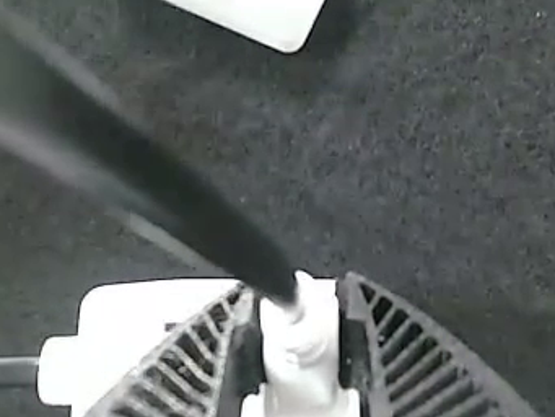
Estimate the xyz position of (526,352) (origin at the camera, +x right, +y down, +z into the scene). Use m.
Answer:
(0.051, 0.030, 0.148)

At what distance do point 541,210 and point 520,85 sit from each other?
0.030 meters

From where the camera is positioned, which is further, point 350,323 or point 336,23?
point 336,23

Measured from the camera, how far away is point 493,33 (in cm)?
17.0

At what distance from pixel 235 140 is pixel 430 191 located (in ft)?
0.145

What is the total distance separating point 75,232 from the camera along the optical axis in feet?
0.521

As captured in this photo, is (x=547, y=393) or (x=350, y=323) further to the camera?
(x=547, y=393)

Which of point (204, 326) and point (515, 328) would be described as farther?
point (515, 328)

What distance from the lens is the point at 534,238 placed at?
0.509 ft

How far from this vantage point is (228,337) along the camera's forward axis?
11.3 cm

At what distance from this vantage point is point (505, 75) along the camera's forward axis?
0.167 meters

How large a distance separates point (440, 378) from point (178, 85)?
0.095m

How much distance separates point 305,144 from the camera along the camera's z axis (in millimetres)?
163

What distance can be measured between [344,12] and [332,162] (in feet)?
0.124

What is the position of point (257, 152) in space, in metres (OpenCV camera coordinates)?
(-0.004, -0.012, 0.163)

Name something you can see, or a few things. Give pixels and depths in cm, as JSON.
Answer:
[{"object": "plug", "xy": [297, 386], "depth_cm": 12.2}]

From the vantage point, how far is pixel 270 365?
0.119m

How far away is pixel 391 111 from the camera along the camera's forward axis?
0.165 meters
